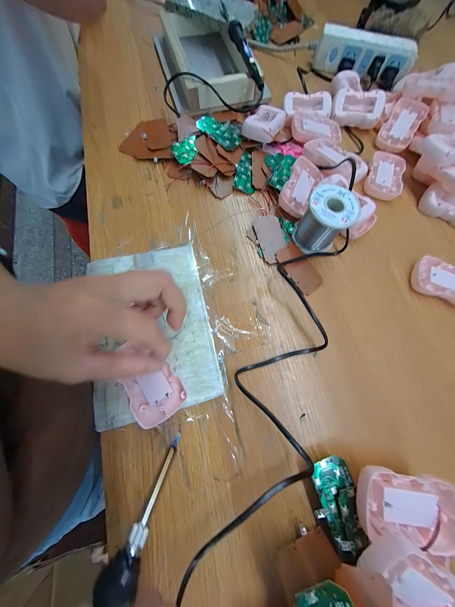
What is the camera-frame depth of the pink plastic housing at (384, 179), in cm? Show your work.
Edge pixels: (392, 153), (380, 200)
Actual size across the view ≈ 8.1 cm
Size in pixels = √((392 − 380)² + (200 − 153)²) = 49 px
Focal length ≈ 190 px
Depth = focal length × actual size ÷ size in pixels = 190 × 8.1 ÷ 49 = 31.4 cm
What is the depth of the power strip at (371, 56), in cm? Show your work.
Edge pixels: (317, 43), (411, 68)
Actual size across the view ≈ 20.0 cm
Size in pixels = √((411 − 317)² + (68 − 43)²) = 97 px
Depth = focal length × actual size ÷ size in pixels = 190 × 20.0 ÷ 97 = 39.2 cm
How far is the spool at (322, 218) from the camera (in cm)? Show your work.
Edge pixels: (341, 186), (307, 254)
Actual size across the view ≈ 10.0 cm
Size in pixels = √((341 − 307)² + (254 − 186)²) = 76 px
Depth = focal length × actual size ÷ size in pixels = 190 × 10.0 ÷ 76 = 25.0 cm
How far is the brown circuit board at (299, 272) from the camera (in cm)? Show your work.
Edge pixels: (282, 248), (316, 289)
Actual size across the view ≈ 7.5 cm
Size in pixels = √((316 − 282)² + (289 − 248)²) = 53 px
Depth = focal length × actual size ÷ size in pixels = 190 × 7.5 ÷ 53 = 26.9 cm
